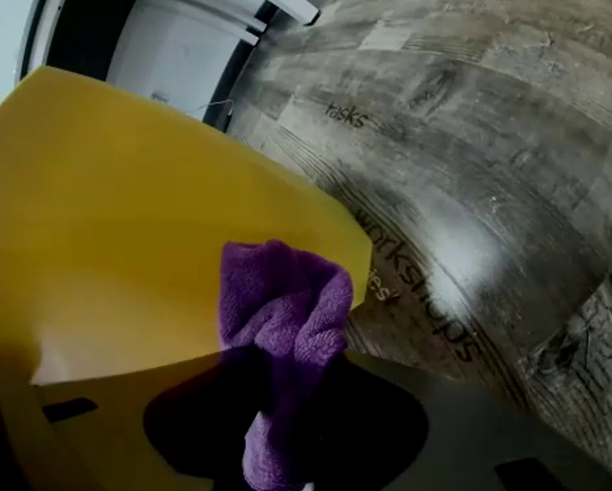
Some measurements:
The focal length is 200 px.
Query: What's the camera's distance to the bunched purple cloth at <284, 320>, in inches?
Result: Roughly 3.8 inches.
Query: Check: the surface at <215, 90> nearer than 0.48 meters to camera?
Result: No.
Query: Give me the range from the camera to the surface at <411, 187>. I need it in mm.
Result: Roughly 193 millimeters.
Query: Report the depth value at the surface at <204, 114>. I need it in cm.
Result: Roughly 99.7 centimeters.
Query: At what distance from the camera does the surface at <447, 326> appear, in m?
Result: Roughly 0.148 meters.
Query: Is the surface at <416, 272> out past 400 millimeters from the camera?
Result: No.
